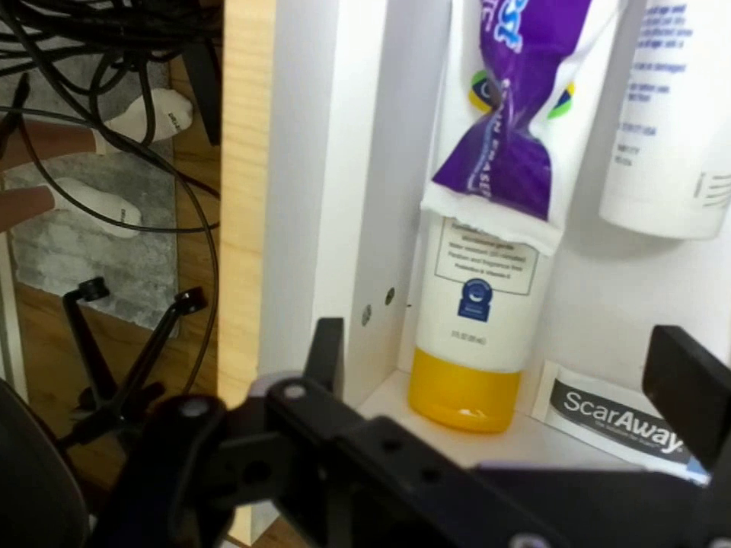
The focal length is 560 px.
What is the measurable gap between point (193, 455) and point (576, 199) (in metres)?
0.159

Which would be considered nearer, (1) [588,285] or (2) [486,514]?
(2) [486,514]

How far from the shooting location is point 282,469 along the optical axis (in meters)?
0.116

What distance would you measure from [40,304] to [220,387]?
1.710 m

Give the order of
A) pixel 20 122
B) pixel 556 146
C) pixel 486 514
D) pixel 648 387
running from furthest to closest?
pixel 20 122 → pixel 556 146 → pixel 648 387 → pixel 486 514

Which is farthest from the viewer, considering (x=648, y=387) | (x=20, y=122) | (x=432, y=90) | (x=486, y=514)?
(x=20, y=122)

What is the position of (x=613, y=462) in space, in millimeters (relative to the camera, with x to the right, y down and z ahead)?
(97, 74, 213)

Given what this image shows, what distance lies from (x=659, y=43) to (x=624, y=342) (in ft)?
0.348

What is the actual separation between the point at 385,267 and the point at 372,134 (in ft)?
0.187

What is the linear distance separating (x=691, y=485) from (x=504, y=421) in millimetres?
133

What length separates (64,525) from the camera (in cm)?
105.3

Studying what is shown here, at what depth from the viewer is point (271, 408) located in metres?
0.110

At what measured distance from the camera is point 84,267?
1515 mm

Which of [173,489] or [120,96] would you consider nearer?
[173,489]

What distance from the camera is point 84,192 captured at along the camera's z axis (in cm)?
142.5

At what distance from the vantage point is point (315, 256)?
0.200m

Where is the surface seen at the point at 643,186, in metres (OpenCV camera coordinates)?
(0.082, -0.026, 0.161)

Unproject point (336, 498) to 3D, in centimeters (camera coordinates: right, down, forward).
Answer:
(-0.5, 3.8, 9.6)

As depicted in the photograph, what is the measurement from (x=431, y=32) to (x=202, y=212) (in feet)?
3.762

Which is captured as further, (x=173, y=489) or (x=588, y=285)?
(x=588, y=285)

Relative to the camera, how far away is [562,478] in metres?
0.092

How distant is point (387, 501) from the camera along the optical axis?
0.083 meters

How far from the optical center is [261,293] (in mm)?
183
